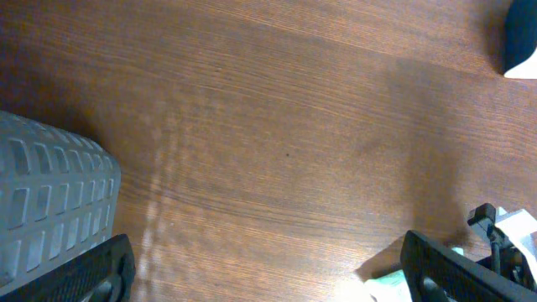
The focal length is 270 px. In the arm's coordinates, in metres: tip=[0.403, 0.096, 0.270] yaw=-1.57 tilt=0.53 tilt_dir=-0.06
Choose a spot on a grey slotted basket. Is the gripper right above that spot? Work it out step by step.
Grey slotted basket: pixel (60, 174)
Spot straight below the gripper: (261, 190)
Error right in the image ≈ -0.169 m
Error up in the image ≈ 0.021 m
Image right, in the arm's axes = (cos(yaw), sin(yaw)) = (cos(-1.57), sin(-1.57)) = (0.001, -1.000)
Image up, in the arm's axes = (-sin(yaw), cos(yaw)) = (1.000, 0.001)
Move = error right × image right + error up × image up = -0.169 × (0.001, -1.000) + 0.021 × (1.000, 0.001) = (0.021, 0.169) m
Goal = tip + move = (0.403, 0.096) + (0.021, 0.169) = (0.424, 0.265) m
Distance to move = √(0.021² + 0.169²) = 0.170 m
Lined up (within 0.02 m)? 0.170 ≥ 0.02, so no
